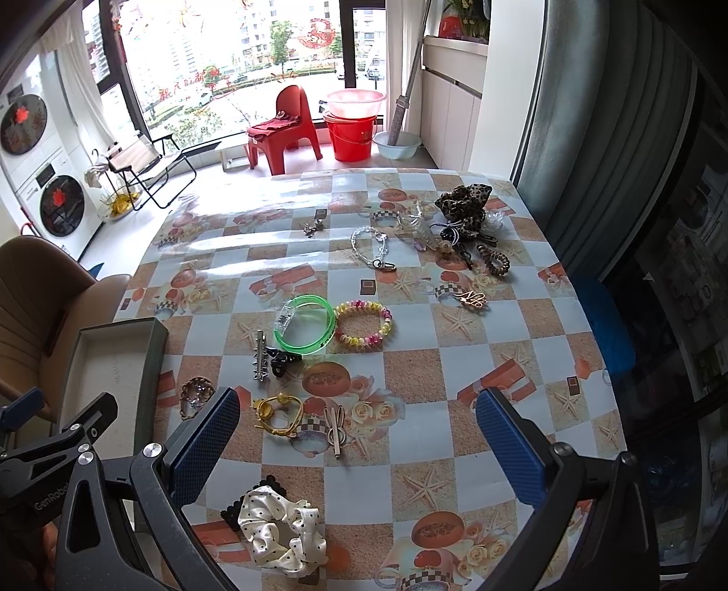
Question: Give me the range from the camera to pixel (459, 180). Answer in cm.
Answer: 51 cm.

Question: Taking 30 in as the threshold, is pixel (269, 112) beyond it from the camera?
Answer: Yes.

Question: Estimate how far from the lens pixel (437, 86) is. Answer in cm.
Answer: 112 cm.

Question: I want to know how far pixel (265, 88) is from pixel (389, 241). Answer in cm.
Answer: 206 cm.

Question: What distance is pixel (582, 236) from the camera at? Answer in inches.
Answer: 19 in.

